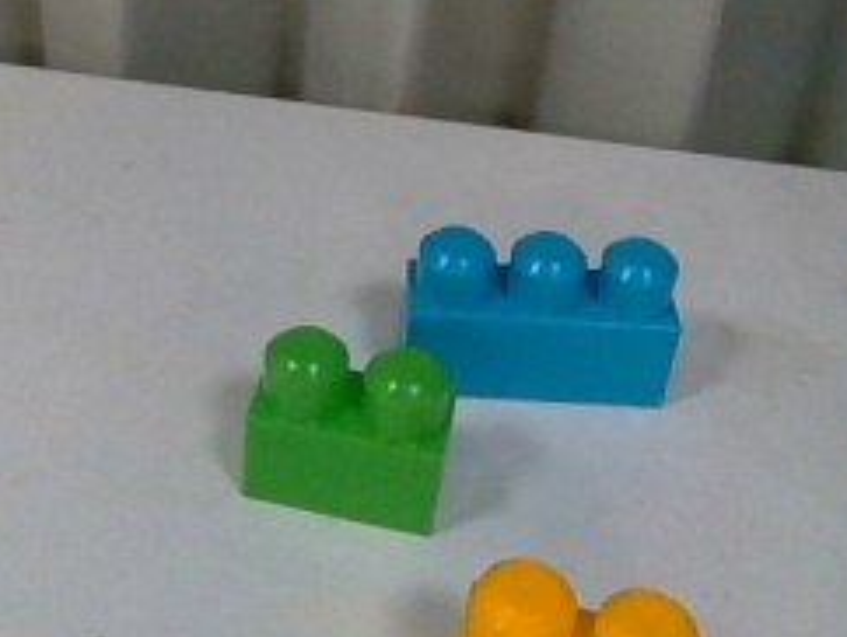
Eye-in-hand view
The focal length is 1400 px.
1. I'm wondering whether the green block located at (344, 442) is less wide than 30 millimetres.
No.
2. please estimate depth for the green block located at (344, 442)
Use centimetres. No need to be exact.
44
